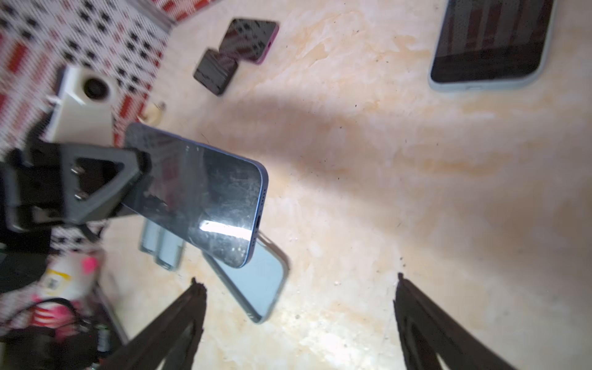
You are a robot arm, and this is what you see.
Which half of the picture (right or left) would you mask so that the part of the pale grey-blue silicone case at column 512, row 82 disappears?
right

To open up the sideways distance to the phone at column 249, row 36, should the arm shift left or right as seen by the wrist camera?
right

